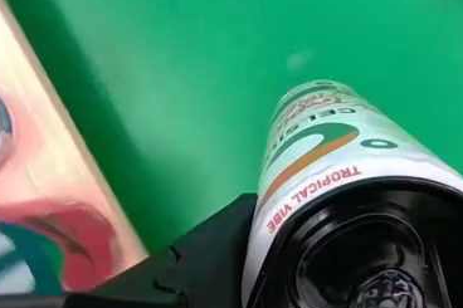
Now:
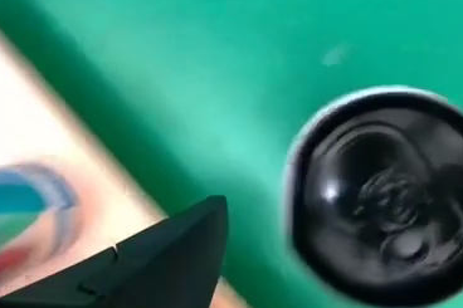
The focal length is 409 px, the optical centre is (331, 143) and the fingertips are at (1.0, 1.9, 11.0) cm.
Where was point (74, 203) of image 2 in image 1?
[9, 129]
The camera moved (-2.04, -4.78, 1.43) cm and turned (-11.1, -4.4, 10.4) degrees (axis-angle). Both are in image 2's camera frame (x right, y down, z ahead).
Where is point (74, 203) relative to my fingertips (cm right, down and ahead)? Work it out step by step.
Match in image 1: (9, 129)
Lens distortion: small
Corrected for the turn = (9, 129) rotated by (11.1, 4.4, -10.4) degrees = (49, 105)
Disparity in y = 105 - 203 = -98 px
Pixels from centre = 105 - 143 = -38 px
Depth = (focal length · move down - pixels from centre · move ahead) / disparity = (409 · (-4.78) - (-38) · 1.43) / (-98) = (-1955.02 - (-54.34)) / (-98) = -1900.68 / (-98) = 19.4 cm
Right of the camera ≈ -12.3 cm
Down from the camera ≈ 2.9 cm
Offset = (right, down, depth) - fingertips = (-12.3, 2.9, 19.4) - (1.0, 1.9, 11.0) = (-13.3, 1.0, 8.4) cm
Is that point where the fingertips would close? no
